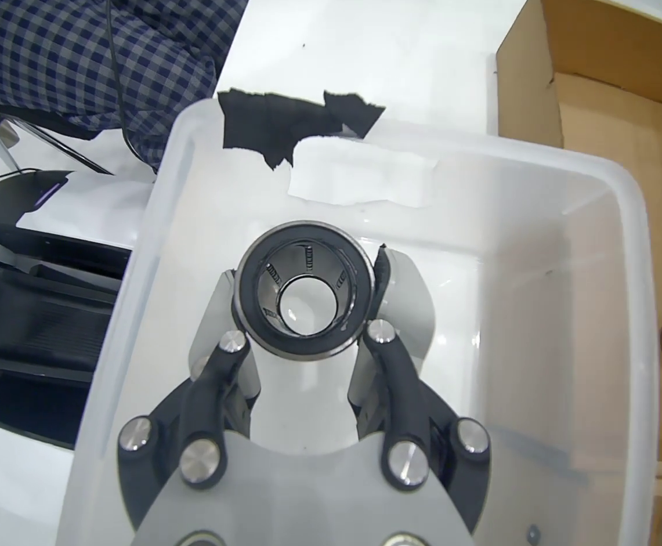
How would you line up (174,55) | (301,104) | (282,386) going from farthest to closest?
(174,55), (282,386), (301,104)

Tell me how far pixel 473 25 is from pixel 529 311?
0.289 m

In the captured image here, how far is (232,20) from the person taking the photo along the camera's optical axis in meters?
0.375

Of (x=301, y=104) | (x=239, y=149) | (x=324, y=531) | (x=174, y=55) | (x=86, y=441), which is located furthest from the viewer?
(x=174, y=55)

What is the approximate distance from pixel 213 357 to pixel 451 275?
0.560 ft

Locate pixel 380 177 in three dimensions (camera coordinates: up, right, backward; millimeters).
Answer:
(47, 24, -138)

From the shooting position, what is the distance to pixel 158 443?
0.211 ft

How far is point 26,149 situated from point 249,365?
109.8cm

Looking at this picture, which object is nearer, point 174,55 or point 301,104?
point 301,104

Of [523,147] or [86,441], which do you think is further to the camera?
[523,147]

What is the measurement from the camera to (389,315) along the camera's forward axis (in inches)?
3.93

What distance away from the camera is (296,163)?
138 millimetres

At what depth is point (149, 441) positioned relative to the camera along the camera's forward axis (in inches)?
2.50

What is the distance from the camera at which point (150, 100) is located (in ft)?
1.122

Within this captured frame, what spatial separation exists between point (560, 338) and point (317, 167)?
14.3 centimetres

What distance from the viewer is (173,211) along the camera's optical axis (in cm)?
11.4

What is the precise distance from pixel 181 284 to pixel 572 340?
8.83 inches

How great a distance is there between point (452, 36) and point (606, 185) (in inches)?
9.38

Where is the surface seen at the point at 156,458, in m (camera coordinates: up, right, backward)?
(-0.044, -0.042, -0.062)

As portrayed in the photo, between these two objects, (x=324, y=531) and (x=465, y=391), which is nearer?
(x=324, y=531)

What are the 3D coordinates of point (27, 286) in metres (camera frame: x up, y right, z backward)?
(-0.024, -0.519, -0.418)

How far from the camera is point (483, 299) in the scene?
0.635ft

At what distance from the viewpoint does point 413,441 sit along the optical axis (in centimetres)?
6.2
